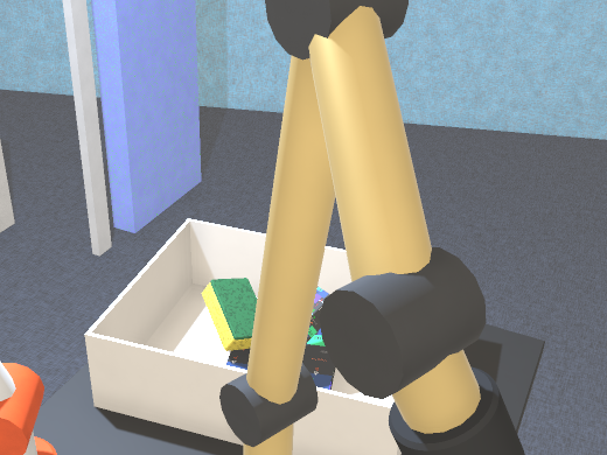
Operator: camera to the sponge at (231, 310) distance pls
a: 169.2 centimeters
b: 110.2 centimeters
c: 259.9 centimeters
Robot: b
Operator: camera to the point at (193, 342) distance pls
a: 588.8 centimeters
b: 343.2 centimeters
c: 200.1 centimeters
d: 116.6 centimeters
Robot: d
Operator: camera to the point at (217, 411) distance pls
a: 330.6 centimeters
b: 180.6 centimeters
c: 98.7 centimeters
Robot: c
